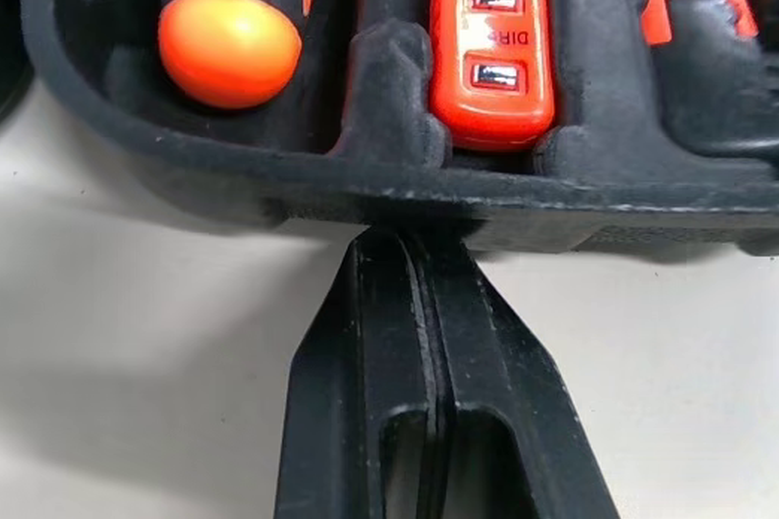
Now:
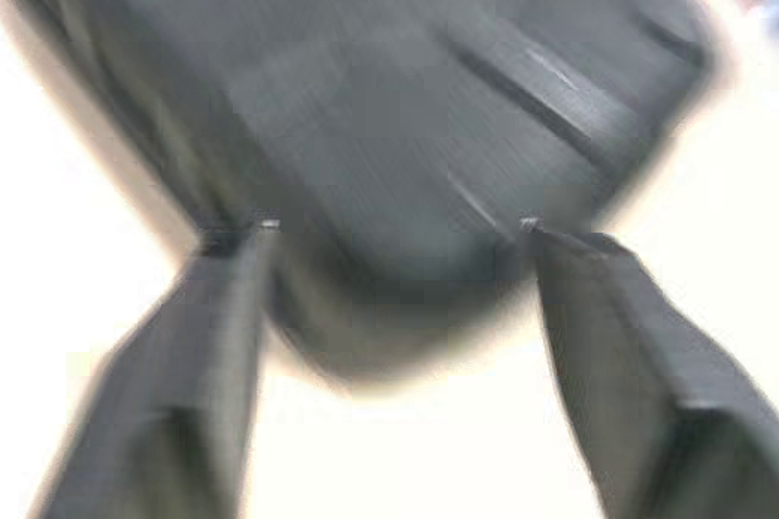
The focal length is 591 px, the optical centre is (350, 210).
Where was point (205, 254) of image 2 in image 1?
on the gripper
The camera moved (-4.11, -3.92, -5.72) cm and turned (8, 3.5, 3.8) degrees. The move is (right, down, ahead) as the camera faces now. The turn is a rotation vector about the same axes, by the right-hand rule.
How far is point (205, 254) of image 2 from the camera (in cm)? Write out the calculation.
Same point in image 1: it moves with the camera, so can't triangulate
Depth ≈ 9.0 cm
